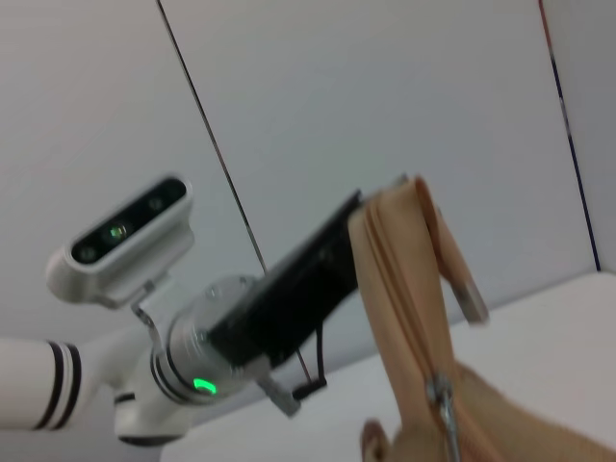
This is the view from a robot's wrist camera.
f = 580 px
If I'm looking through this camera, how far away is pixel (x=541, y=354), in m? It's about 0.61 meters away.
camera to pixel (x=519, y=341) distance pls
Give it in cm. 65 centimeters or so.
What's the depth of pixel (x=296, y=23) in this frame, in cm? 62 centimeters from the camera.
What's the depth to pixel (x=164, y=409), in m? The camera is 0.33 meters from pixel (x=164, y=409).
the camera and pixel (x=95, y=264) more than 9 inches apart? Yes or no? yes
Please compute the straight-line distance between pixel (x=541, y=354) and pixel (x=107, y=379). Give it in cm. Roughly 44 centimeters in a straight line.
